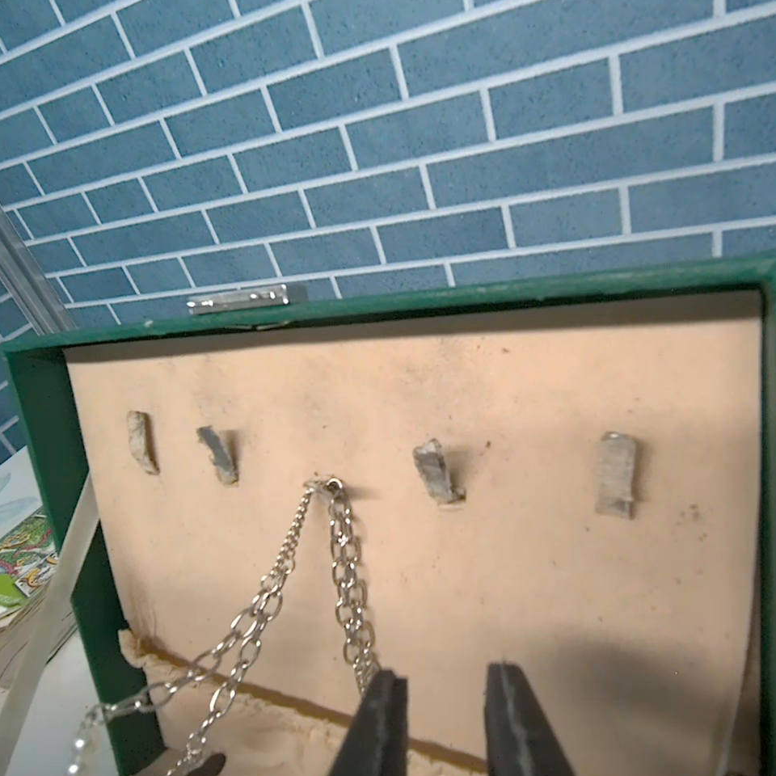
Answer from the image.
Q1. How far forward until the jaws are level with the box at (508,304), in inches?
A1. around 2.1in

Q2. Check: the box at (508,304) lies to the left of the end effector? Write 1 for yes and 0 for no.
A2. 0

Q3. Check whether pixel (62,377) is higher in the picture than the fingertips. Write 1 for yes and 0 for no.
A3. 1

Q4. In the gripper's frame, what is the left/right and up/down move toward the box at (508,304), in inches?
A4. 0.6in to the right and 1.9in up

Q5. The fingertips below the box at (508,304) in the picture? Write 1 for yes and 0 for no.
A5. 1

